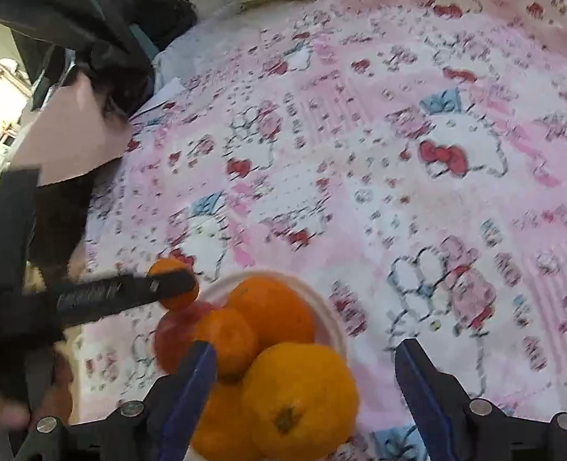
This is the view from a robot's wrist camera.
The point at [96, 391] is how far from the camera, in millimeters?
362 mm from the camera.
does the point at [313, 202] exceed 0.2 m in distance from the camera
yes
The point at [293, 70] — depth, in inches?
It's about 19.4 in away.
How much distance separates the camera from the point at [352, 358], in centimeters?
It's 25.2 cm away.
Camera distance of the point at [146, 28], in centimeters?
It's 100.7 cm away.
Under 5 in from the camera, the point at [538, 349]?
no
